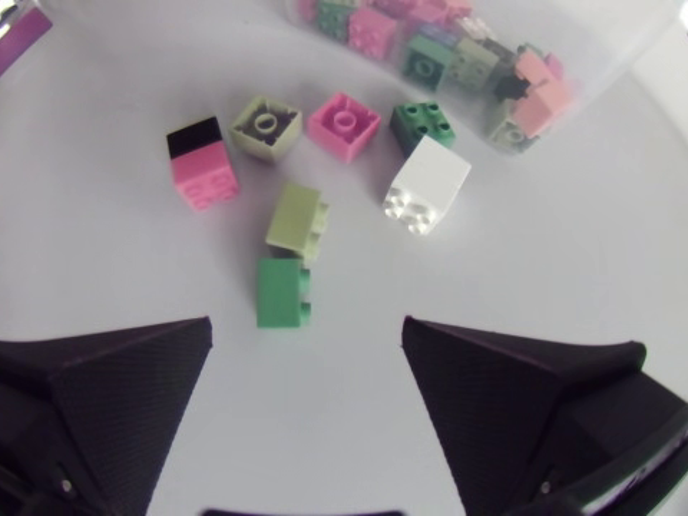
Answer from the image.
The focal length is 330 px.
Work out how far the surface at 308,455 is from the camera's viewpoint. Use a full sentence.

Measured from the camera, the surface at 308,455 is 14.9 cm away.

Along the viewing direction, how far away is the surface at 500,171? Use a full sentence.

In this image, the depth of the surface at 500,171 is roughly 20.5 cm.

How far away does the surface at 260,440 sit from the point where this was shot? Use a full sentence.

The surface at 260,440 appears at a camera distance of 14.9 cm.

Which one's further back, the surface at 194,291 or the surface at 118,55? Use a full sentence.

Between the surface at 194,291 and the surface at 118,55, the more distant from the lens is the surface at 118,55.

